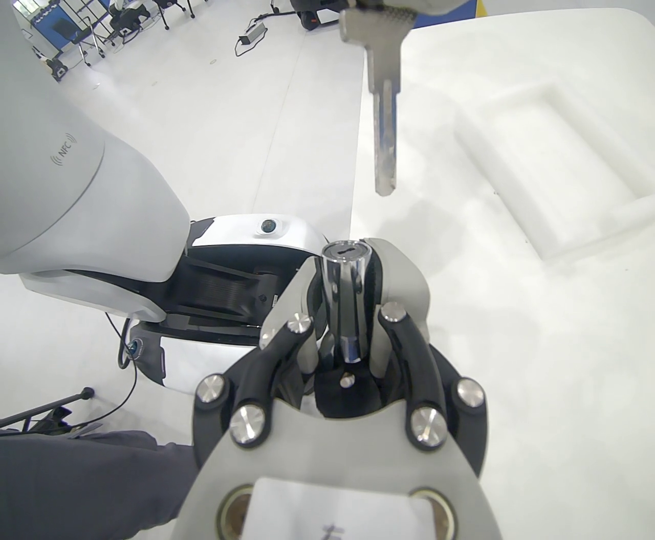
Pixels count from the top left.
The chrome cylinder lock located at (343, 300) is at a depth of 103 millimeters.
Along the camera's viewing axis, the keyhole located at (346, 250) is 110 millimeters out.
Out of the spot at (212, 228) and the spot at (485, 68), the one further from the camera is the spot at (212, 228).
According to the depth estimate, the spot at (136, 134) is 2043 millimeters from the camera.
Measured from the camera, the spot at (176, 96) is 2114 millimeters away.
